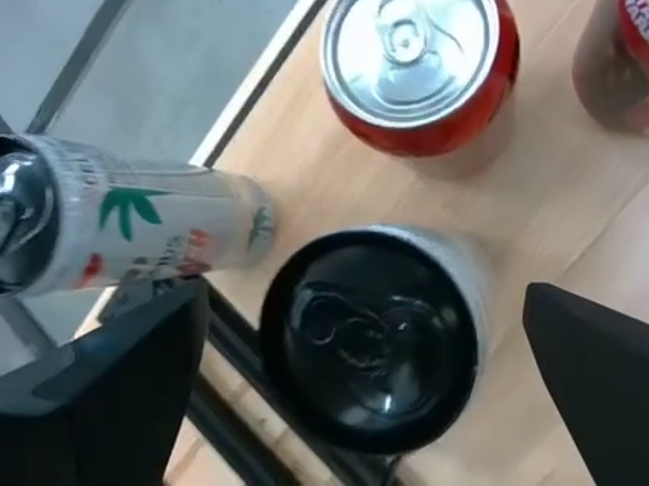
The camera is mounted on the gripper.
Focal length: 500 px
Query: Depth estimate for the white palm-printed slim can located at (69, 218), please. In meters, please. Just the number.
Result: 0.156
Query: Left or right: where is the red can located at (421, 31) relative to the jaws?
Result: right
Query: Move the jaws to point at the white palm-printed slim can located at (69, 218): how far each way? In meters, please.
Result: left by 0.091 and up by 0.001
